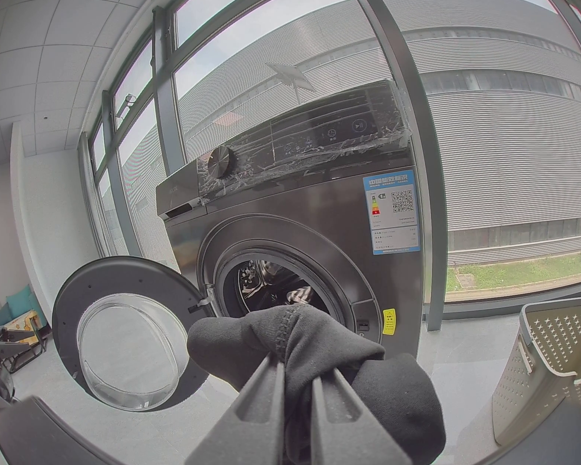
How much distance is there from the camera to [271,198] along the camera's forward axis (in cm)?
31.1

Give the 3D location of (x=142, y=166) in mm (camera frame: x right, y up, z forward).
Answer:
(-1506, 697, 1632)

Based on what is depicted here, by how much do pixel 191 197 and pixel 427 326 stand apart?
1067 mm

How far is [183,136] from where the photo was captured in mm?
1292

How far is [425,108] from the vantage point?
546 millimetres

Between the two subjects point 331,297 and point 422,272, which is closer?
point 422,272

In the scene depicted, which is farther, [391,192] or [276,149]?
[276,149]

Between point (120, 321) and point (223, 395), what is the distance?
59.2cm

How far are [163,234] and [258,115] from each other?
4.666 feet

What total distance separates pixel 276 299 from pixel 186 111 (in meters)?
1.485

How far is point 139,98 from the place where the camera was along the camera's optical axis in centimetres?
142.1

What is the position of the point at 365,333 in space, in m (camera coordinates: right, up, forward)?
(0.137, -0.182, 0.308)

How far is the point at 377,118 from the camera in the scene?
21.3 cm

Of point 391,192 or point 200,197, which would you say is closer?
point 391,192

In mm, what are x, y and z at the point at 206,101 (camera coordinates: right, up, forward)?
(-572, 906, 1126)

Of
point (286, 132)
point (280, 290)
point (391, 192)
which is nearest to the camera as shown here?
point (391, 192)

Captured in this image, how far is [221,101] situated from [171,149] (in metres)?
0.514

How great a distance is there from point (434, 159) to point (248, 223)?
27.24 inches

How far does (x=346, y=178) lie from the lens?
25.4cm

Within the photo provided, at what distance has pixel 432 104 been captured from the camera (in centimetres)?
60.6

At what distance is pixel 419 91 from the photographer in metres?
0.536

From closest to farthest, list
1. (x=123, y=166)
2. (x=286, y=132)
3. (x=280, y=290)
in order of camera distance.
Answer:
(x=286, y=132) < (x=280, y=290) < (x=123, y=166)

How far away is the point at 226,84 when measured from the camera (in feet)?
3.375
